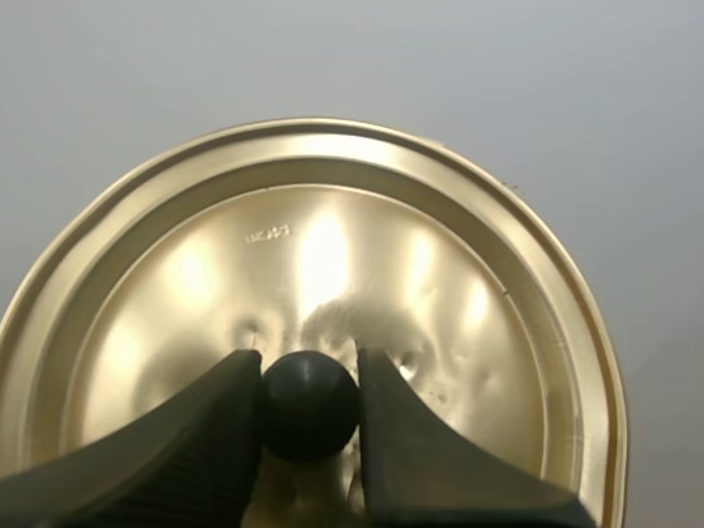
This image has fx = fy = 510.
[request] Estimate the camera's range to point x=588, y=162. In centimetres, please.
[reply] around 37.8 cm
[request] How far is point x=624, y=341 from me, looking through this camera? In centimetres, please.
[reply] around 42.0 cm
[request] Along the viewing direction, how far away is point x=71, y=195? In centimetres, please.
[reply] around 34.4 cm
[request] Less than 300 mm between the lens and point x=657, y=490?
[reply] nope
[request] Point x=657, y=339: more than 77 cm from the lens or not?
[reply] nope
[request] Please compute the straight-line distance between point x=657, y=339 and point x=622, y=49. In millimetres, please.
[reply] around 240 mm
